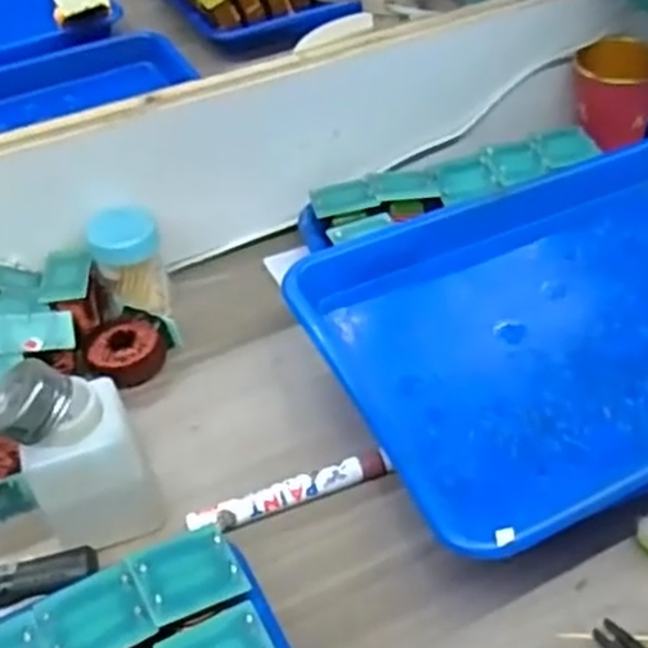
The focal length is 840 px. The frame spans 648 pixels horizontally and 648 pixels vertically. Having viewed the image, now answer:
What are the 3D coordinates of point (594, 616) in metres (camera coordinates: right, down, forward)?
(0.138, 0.149, 0.415)

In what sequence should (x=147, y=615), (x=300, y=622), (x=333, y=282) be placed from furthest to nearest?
(x=333, y=282) → (x=300, y=622) → (x=147, y=615)

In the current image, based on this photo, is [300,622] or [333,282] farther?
[333,282]

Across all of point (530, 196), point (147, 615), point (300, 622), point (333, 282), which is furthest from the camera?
point (530, 196)

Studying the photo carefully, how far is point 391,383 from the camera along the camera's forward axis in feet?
1.631

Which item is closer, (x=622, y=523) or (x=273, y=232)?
(x=622, y=523)

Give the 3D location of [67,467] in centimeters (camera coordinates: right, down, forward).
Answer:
(-12.7, 7.2, 42.9)

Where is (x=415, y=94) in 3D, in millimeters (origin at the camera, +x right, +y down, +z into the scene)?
(73, -180, 666)

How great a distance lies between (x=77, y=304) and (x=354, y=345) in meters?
0.195

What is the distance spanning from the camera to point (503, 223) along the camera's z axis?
597 millimetres

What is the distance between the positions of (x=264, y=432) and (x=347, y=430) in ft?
0.175

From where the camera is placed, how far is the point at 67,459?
16.81 inches

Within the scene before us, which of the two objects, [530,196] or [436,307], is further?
[530,196]

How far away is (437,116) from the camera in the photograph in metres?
0.681

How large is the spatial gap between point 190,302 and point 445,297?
0.190 metres

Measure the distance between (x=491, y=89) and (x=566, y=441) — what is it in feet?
1.132

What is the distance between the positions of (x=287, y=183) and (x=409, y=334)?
7.12 inches

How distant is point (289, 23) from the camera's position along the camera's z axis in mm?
928

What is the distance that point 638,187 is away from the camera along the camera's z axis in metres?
0.616

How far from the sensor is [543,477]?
0.442 meters

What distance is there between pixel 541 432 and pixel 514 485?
0.043 m

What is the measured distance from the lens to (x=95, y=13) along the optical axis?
952mm

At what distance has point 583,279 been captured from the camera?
1.863 feet
